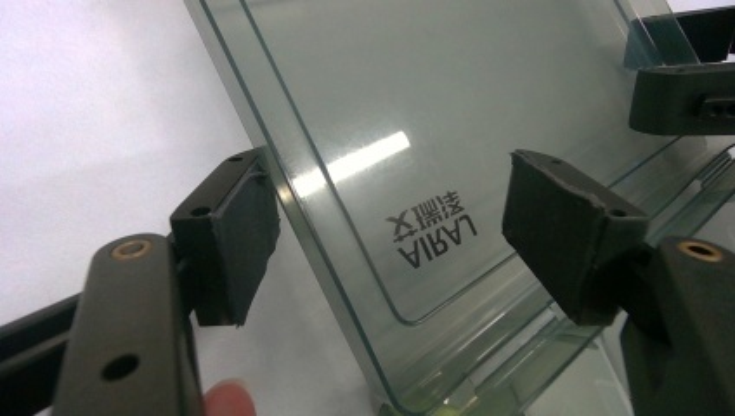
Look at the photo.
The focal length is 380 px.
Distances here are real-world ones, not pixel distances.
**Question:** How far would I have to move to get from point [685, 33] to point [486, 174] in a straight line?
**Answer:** Looks like 13.6 centimetres.

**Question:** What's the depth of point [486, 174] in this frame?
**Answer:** It's 13.0 centimetres away.

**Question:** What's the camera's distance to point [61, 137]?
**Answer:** About 9.0 centimetres.

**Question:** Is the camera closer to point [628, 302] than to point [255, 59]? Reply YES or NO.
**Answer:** YES

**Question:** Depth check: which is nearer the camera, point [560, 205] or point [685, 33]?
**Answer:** Point [560, 205] is nearer.

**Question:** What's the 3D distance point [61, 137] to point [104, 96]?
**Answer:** They're about 1.4 centimetres apart.

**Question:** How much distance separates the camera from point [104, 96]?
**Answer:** Close to 9.5 centimetres.

